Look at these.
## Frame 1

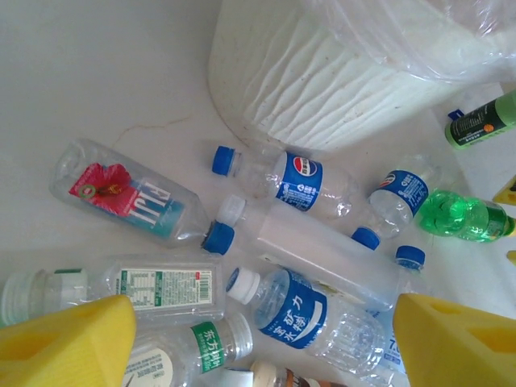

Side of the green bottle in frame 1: right.
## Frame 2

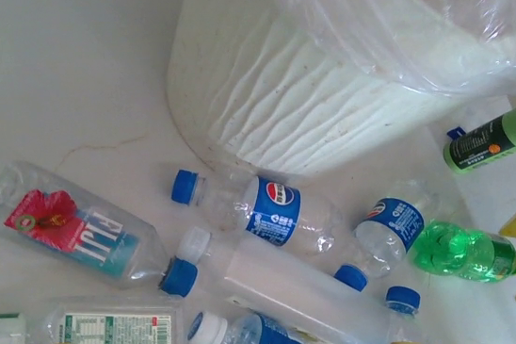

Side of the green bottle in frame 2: right.
